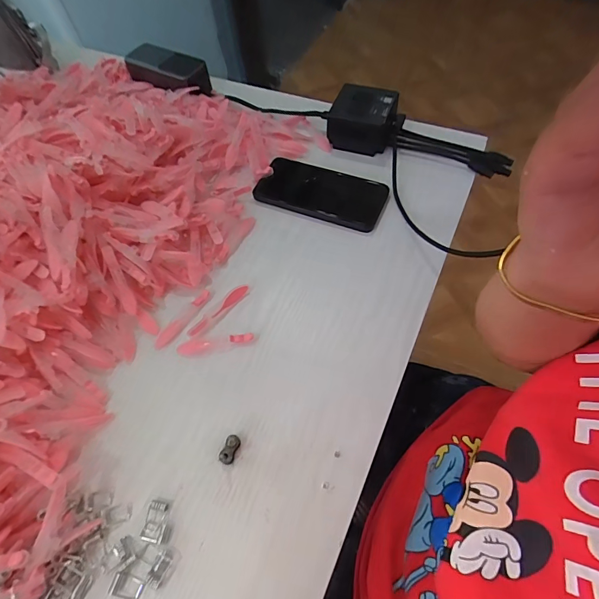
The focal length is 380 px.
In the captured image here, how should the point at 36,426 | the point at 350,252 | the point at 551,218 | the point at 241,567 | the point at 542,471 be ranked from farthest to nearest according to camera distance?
the point at 350,252, the point at 36,426, the point at 241,567, the point at 542,471, the point at 551,218

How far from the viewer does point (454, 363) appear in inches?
44.49

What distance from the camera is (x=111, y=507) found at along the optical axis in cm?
31.8

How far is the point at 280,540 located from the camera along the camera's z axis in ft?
0.986

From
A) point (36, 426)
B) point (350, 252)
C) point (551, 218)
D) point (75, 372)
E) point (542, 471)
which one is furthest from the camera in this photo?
point (350, 252)

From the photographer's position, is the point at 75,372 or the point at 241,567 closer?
the point at 241,567

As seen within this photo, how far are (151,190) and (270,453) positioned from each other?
0.331 m

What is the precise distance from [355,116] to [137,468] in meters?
0.460

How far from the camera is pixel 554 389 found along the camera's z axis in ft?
0.827

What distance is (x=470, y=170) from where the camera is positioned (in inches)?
19.37

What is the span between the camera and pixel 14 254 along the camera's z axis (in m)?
0.374

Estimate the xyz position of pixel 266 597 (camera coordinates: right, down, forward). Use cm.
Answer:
(-2.5, 22.1, 28.3)

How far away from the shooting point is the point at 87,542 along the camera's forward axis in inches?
11.92

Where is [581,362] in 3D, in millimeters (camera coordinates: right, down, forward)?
(177, 40, 238)

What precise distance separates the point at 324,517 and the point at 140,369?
0.220 m

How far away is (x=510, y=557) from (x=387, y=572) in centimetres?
16.0

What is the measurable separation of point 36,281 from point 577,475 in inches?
17.97

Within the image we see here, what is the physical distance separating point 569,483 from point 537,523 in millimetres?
32

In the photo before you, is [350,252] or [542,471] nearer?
[542,471]

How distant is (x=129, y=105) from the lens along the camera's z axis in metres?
0.488

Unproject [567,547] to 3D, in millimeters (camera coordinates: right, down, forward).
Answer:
(140, 129, 198)

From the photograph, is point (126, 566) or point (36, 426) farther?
point (36, 426)

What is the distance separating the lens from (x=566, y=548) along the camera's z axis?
199 mm
